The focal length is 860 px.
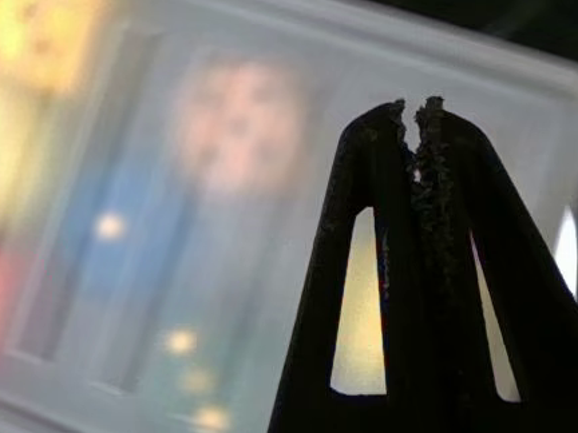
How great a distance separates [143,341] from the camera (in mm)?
314

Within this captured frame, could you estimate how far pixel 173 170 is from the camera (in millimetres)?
313

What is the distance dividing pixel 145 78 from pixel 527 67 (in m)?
0.134

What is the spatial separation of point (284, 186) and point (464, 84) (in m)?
0.072

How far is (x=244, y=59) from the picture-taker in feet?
1.005

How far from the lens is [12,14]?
316mm

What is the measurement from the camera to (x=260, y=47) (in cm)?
30.4

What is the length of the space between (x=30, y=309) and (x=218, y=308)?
0.069 meters

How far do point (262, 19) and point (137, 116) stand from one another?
0.058m

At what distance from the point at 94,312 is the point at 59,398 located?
0.033m

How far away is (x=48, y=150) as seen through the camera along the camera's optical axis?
0.318m

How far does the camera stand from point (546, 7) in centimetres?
34.7

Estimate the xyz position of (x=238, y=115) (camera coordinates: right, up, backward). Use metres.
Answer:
(-0.018, 0.036, -0.308)

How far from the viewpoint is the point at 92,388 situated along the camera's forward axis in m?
0.314

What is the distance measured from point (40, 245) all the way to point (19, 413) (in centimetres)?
6.0

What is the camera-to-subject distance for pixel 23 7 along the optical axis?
1.034ft

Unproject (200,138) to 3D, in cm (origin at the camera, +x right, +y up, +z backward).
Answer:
(-3.2, 2.8, -31.1)

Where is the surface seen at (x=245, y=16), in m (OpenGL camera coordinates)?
(-0.015, 0.070, -0.299)
